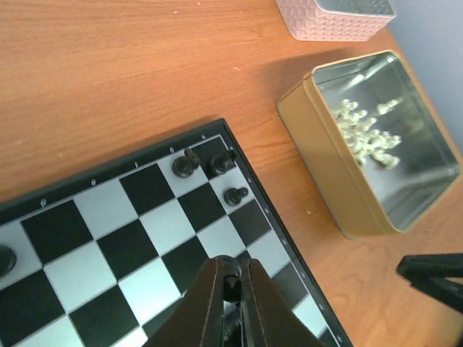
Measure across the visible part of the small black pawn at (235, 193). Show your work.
Real span ≈ 1.7 cm
Endpoints: (226, 202), (241, 188)
Span in the image = √((241 − 226)² + (202 − 188)²) = 21 px
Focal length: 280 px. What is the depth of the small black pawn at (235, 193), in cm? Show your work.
Distance from the camera = focal length × real span ÷ span in the image = 280 × 1.7 ÷ 21 = 22.7 cm
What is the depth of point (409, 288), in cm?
32.6
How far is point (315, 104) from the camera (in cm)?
27.4
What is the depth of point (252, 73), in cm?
31.6
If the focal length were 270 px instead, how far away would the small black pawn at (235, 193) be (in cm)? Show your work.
Distance from the camera = focal length × real span ÷ span in the image = 270 × 1.7 ÷ 21 = 21.9 cm
